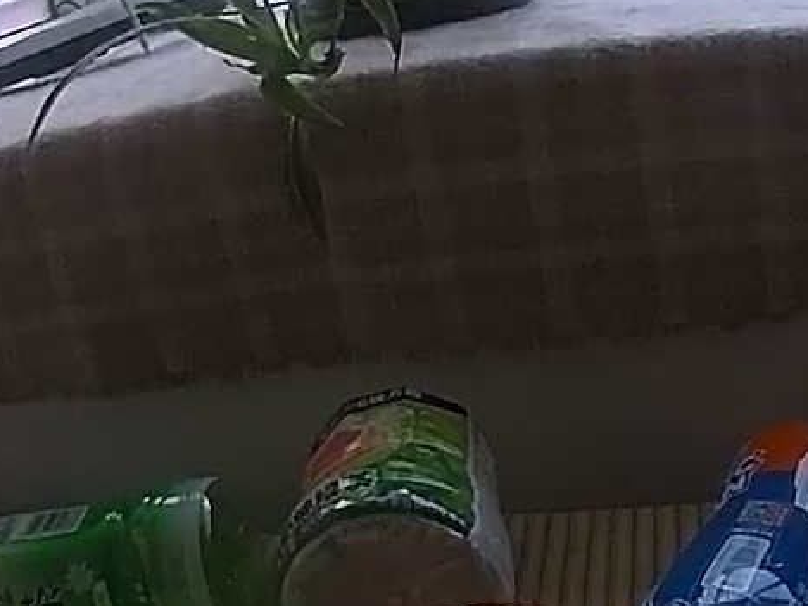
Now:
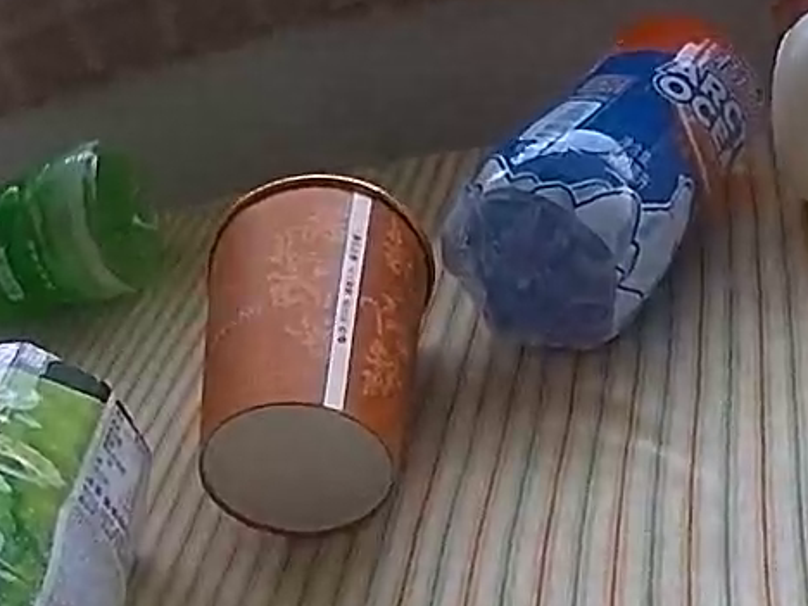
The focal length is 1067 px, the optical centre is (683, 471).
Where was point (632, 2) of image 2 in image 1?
[744, 371]
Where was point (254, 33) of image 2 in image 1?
[352, 361]
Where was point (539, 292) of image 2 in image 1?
out of view
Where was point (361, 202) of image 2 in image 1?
out of view
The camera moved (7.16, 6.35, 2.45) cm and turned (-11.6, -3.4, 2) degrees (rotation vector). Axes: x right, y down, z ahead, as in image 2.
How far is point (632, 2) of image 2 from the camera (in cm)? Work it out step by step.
In image 1: (744, 371)
Lens distortion: too large to triangulate
Depth by eye ≈ 44.4 cm
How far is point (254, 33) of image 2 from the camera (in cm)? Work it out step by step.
In image 1: (352, 361)
Lens distortion: too large to triangulate
Depth by eye ≈ 44.1 cm
